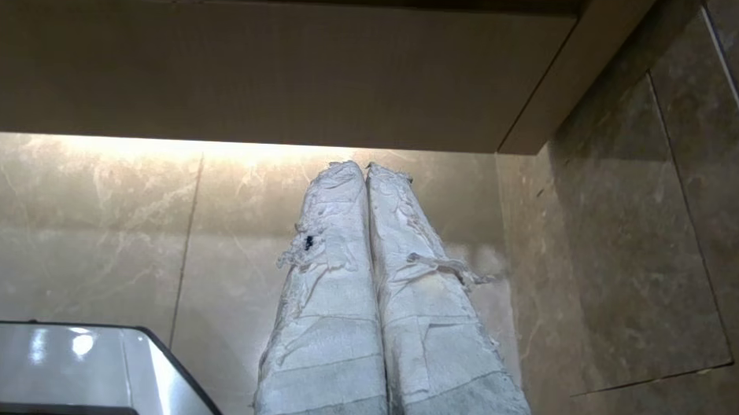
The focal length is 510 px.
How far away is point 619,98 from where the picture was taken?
0.566 m

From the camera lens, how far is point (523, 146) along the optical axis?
0.722 m

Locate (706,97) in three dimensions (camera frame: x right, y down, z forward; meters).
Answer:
(0.283, -0.093, 0.447)

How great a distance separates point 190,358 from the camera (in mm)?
783

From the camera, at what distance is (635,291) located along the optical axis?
0.539m

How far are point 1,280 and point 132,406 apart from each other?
422 mm

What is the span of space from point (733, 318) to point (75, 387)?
64.6 cm

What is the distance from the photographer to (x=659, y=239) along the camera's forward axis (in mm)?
504

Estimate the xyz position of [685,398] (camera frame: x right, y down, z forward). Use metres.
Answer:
(0.280, 0.170, 0.467)

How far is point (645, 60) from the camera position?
52.4cm

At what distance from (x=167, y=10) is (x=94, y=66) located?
138 mm

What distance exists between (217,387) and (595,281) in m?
0.564

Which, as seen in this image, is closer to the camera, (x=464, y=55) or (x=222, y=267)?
(x=464, y=55)

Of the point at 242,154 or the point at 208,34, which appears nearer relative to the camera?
the point at 208,34

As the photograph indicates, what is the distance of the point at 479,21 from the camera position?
50.6cm

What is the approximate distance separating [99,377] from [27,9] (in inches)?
15.94

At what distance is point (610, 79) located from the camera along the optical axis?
58.8cm

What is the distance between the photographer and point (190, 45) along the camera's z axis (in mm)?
521

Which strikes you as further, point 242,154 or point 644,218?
point 242,154

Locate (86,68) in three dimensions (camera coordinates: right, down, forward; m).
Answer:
(-0.325, -0.161, 0.549)

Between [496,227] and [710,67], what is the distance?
0.498m
